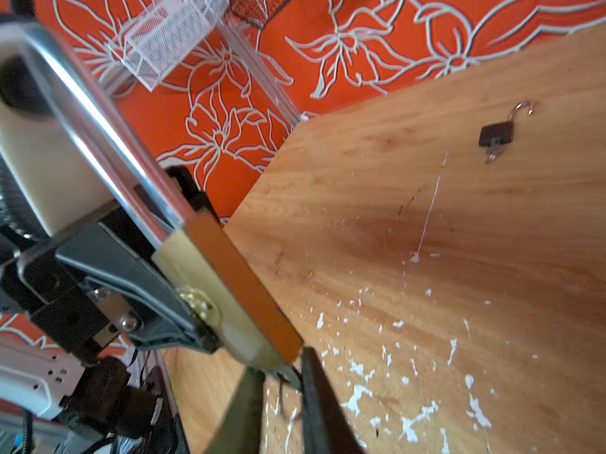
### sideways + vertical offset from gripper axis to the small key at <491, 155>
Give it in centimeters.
right by 26.2 centimetres / up by 0.1 centimetres

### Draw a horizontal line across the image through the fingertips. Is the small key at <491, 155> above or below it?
above

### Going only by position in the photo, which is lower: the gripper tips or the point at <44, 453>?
the point at <44, 453>

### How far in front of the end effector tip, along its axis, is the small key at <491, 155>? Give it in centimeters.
25.4 centimetres

